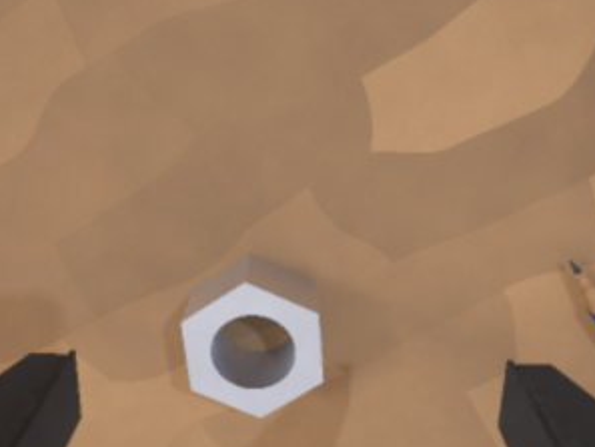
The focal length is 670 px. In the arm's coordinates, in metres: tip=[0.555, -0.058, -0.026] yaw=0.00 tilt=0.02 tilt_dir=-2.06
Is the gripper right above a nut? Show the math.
Nut: pixel (245, 367)
Going straight down, the gripper lands at: (295, 248)
Gap right in the image ≈ -0.015 m
Gap up in the image ≈ -0.036 m
Image right, in the arm's axes = (cos(yaw), sin(yaw)) = (cos(0.00), sin(0.00)) = (1.000, 0.000)
Image up, in the arm's axes = (-sin(yaw), cos(yaw)) = (0.000, 1.000)
Move = gap right · image right + gap up · image up = -0.015 · (1.000, 0.000) + (-0.036) · (0.000, 1.000) = (-0.015, -0.036) m
New position = tip + move = (0.555, -0.058) + (-0.015, -0.036) = (0.540, -0.094) m
Distance to move = √((-0.015)² + (-0.036)²) = 0.039 m
Lined up (within 0.02 m)? 0.039 ≥ 0.02, so no
